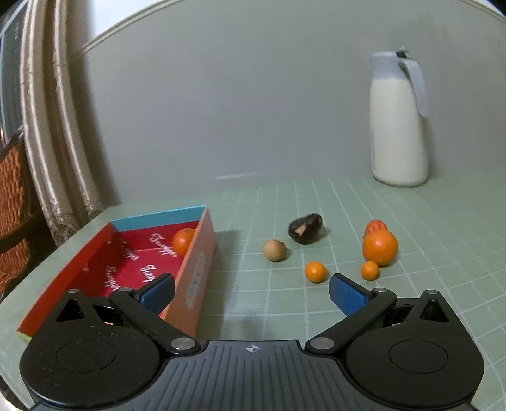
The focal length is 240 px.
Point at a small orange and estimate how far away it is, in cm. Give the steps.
Location: (315, 270)
Endpoints: (312, 282), (317, 261)
Size in the image = √((317 - 312)² + (282 - 261)²) = 22 px
Real size ≈ 2.1 cm
Distance = focal length × real size / size in the image = 240 × 2.1 / 22 = 22.9 cm
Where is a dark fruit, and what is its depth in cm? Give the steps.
Location: (304, 229)
Endpoints: (290, 236), (322, 223)
Size in the image = √((322 - 290)² + (236 - 223)²) = 35 px
Real size ≈ 4.4 cm
Distance = focal length × real size / size in the image = 240 × 4.4 / 35 = 30.2 cm
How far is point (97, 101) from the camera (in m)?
0.542
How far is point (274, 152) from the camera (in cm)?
54.1
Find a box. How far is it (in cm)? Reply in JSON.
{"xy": [130, 251], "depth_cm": 34.3}
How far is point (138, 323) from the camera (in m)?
0.067
